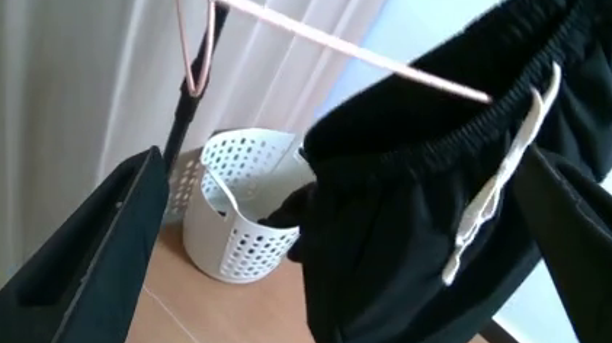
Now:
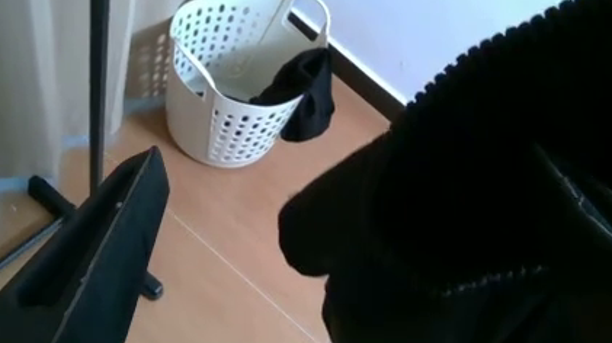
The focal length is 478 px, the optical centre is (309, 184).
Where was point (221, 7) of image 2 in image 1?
[242, 140]
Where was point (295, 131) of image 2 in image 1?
[299, 251]
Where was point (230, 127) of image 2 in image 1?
[244, 245]
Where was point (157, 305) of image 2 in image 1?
out of view
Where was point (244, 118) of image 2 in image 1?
[259, 238]
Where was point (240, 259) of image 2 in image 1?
out of view
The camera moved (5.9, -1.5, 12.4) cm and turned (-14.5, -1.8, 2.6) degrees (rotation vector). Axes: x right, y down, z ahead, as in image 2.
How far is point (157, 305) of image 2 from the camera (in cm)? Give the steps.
Same point in image 1: out of view, so can't triangulate
Depth by eye ≈ 109.2 cm
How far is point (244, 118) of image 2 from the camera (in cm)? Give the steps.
Same point in image 1: (259, 238)
Lens distortion: small
Corrected for the turn = (259, 238) rotated by (14.5, 1.8, -2.6) degrees = (274, 118)
Shift in x = 274 − 244 = 30 px
Pixels from centre = 274 − 309 = -35 px
Depth = (focal length × move right − pixels from centre × move ahead) / shift = (478 × 5.9 − (-35) × 12.4) / 30 = (2820.2 − (-434)) / 30 = 3254.2 / 30 = 108.5 cm
